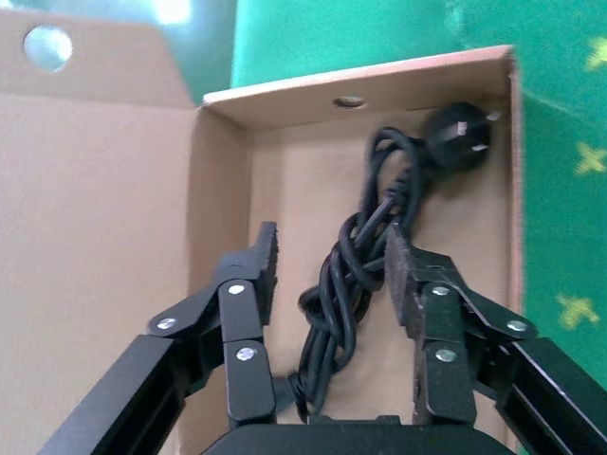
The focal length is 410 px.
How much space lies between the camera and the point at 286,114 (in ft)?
0.83

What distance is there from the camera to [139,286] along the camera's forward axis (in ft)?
0.76

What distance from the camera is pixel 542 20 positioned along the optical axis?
0.21m

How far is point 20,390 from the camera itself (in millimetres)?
222

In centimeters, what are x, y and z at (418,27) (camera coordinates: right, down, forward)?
(6.7, -11.7, 24.0)

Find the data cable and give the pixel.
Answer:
(361,274)

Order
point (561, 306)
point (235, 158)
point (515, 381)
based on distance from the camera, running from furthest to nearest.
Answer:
point (235, 158)
point (561, 306)
point (515, 381)

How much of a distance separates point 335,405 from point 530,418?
0.559 ft

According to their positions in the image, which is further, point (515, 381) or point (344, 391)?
point (344, 391)

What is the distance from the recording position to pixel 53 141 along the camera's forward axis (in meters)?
0.22

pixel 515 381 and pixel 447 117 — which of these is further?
pixel 447 117

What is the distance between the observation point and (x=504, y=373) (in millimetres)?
103

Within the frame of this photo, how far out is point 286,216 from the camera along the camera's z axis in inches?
10.60

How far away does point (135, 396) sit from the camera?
0.09m

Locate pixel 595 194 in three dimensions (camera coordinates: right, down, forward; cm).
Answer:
(13.7, -1.5, 19.0)

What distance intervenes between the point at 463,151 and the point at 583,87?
0.212 ft

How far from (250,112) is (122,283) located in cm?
12.4

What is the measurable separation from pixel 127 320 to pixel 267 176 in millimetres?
123
